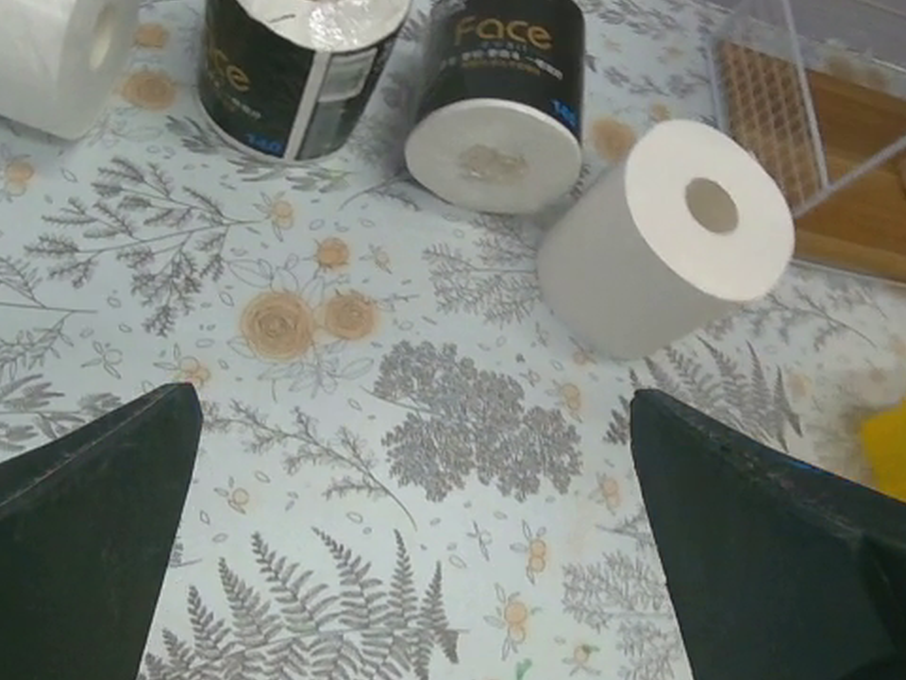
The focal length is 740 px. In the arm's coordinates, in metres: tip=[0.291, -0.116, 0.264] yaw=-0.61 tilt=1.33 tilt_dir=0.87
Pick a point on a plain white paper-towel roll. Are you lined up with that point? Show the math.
Plain white paper-towel roll: pixel (680, 238)
Where the gripper would land if it went straight down: (234, 552)
Offset right in the image: about 0.195 m
Offset up in the image: about 0.154 m
Image right, in the arm's axes = (cos(yaw), sin(yaw)) = (cos(-0.61), sin(-0.61)) = (0.820, -0.573)
Image up, in the arm's axes = (-sin(yaw), cos(yaw)) = (0.573, 0.820)
Move = offset right * image right + offset up * image up = 0.195 * (0.820, -0.573) + 0.154 * (0.573, 0.820) = (0.248, 0.015) m
New position = tip + move = (0.291, -0.116) + (0.248, 0.015) = (0.539, -0.101) m
Length of the move = sqrt(0.248^2 + 0.015^2) = 0.248 m
Lined up (within 0.02 m)? 0.248 >= 0.02, so no
